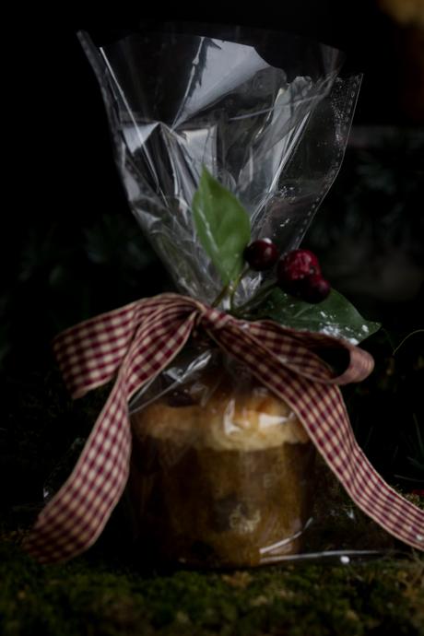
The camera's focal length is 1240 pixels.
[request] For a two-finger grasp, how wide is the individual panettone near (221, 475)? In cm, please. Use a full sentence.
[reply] To grasp the individual panettone near (221, 475), the gripper must open about 8.0 cm.
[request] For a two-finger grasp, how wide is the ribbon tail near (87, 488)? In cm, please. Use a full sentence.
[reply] To grasp the ribbon tail near (87, 488), the gripper must open about 2.2 cm.
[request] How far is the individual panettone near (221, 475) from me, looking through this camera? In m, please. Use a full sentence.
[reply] In camera coordinates, the individual panettone near (221, 475) has a depth of 0.514 m.
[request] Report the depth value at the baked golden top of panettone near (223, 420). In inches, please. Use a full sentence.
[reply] From the viewpoint of this photo, the baked golden top of panettone near (223, 420) is 20.3 in away.
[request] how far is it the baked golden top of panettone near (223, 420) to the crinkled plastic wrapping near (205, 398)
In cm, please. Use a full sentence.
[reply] The baked golden top of panettone near (223, 420) and the crinkled plastic wrapping near (205, 398) sit about 1.6 cm from each other.
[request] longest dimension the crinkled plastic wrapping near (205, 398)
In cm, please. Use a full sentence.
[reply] Physically, the crinkled plastic wrapping near (205, 398) is about 23.6 cm in length.
